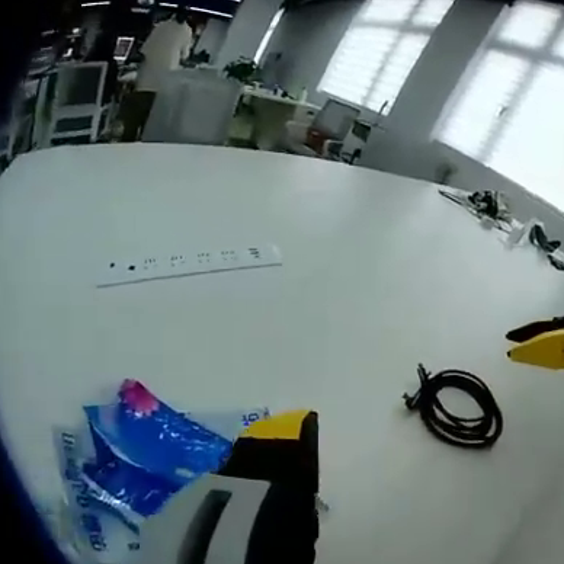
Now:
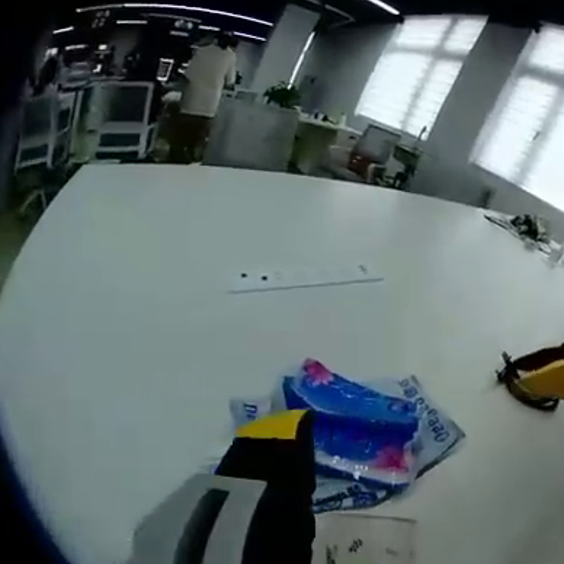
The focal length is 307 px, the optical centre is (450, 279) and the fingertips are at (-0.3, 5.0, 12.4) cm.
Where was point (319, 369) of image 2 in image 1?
[141, 395]
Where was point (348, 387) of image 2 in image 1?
[173, 421]
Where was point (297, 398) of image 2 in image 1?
[100, 436]
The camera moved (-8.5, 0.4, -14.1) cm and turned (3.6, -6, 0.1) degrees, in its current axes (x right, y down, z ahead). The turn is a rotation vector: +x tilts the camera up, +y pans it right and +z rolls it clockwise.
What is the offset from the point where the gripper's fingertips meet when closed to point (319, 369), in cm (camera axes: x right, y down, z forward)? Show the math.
Match in image 1: (141, 395)
Lens distortion: too large to triangulate
Depth ≈ 28.6 cm
Right of the camera ≈ -13.6 cm
Down from the camera ≈ 9.4 cm
Offset = (right, down, depth) − fingertips = (-13.6, 9.4, 28.6) − (-0.3, 5.0, 12.4) = (-13.3, 4.4, 16.2) cm
Would the fingertips close on that exact spot? no
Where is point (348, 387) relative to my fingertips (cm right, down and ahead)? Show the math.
Match in image 1: (173, 421)
Lens distortion: too large to triangulate
Depth ≈ 29.4 cm
Right of the camera ≈ -10.7 cm
Down from the camera ≈ 11.3 cm
Offset = (right, down, depth) − fingertips = (-10.7, 11.3, 29.4) − (-0.3, 5.0, 12.4) = (-10.4, 6.3, 17.0) cm
Would the fingertips close on that exact spot? no
